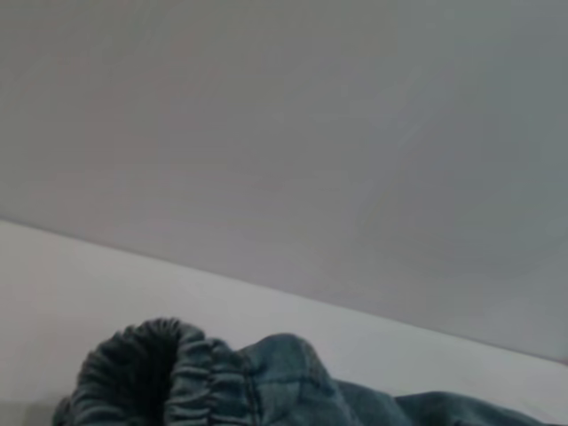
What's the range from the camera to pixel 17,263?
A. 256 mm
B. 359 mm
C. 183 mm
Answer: B. 359 mm
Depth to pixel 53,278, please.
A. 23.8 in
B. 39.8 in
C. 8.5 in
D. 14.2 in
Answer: D. 14.2 in
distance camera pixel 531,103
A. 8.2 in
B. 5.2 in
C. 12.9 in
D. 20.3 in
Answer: D. 20.3 in
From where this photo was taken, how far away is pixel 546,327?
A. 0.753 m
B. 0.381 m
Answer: A. 0.753 m
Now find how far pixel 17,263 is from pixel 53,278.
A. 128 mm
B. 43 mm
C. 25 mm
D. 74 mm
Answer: C. 25 mm
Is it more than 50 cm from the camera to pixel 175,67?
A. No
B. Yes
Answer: A. No
